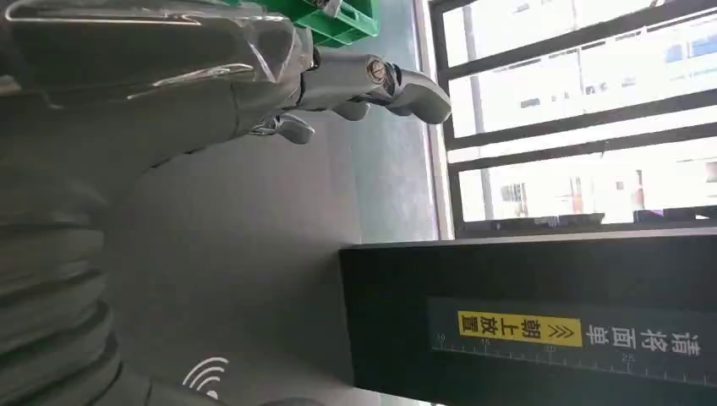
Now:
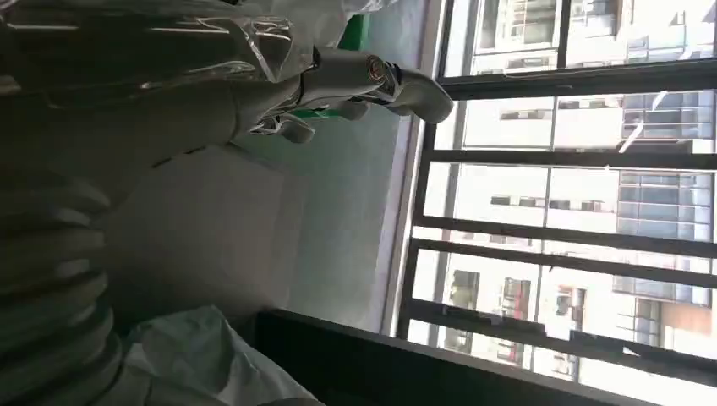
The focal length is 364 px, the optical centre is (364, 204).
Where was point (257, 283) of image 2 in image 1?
[338, 230]
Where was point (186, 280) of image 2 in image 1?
[280, 239]
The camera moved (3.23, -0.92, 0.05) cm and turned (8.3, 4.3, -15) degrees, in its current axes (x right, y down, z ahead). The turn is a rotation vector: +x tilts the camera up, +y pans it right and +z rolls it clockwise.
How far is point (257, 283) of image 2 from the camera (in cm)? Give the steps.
In image 1: (338, 230)
Lens distortion: small
Without the rotation = (338, 230) rotated by (-8.3, -4.3, 15) degrees = (297, 272)
Shift in x = 297 - 257 = 40 px
Pixels from centre = 297 - 364 = -67 px
Depth = (focal length · move right - pixels from centre · move ahead) / shift = (364 · 3.23 - (-67) · 0.05) / 40 = (1175.72 - (-3.35)) / 40 = 1179.07 / 40 = 29.5 cm
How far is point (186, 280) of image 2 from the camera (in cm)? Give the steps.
In image 1: (280, 239)
Lens distortion: small
Without the rotation = (280, 239) rotated by (-8.3, -4.3, 15) degrees = (235, 266)
Shift in x = 235 - 186 = 49 px
Pixels from centre = 235 - 364 = -129 px
Depth = (focal length · move right - pixels from centre · move ahead) / shift = (364 · 3.23 - (-129) · 0.05) / 49 = (1175.72 - (-6.45)) / 49 = 1182.17 / 49 = 24.1 cm
